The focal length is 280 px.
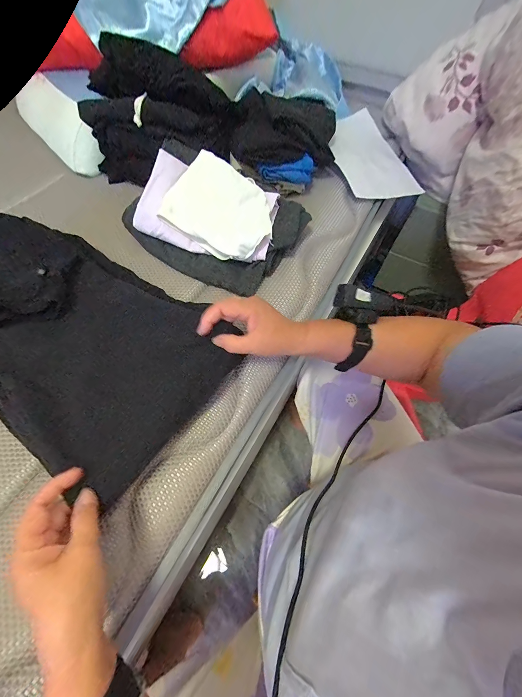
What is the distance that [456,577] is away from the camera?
0.571 feet

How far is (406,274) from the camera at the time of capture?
848 millimetres

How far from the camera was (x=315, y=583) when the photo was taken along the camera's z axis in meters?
0.25

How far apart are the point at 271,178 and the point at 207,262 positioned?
0.729 feet

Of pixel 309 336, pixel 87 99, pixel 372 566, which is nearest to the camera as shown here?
pixel 372 566

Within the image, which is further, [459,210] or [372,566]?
[459,210]

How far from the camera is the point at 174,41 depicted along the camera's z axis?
538mm

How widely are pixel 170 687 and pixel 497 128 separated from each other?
3.113 feet

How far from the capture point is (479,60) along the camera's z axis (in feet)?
1.47

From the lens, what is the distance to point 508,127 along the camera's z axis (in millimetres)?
449

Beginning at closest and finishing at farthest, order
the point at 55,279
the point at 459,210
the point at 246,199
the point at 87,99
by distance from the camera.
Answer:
the point at 55,279
the point at 246,199
the point at 87,99
the point at 459,210

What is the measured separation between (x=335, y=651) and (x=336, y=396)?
0.32m

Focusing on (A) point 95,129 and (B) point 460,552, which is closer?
(B) point 460,552

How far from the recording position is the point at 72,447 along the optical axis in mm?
316

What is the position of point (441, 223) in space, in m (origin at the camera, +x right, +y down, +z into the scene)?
(0.422, -0.291, 0.652)

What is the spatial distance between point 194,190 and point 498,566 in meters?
0.53

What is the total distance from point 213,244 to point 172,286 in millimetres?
100

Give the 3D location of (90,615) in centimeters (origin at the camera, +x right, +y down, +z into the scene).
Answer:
(-12.8, 20.1, 21.1)

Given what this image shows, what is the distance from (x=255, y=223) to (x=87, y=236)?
12.09 inches

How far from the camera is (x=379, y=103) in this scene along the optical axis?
0.66m

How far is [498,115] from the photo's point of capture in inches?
17.94

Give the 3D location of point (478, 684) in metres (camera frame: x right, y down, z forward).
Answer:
(0.107, 0.166, 0.138)
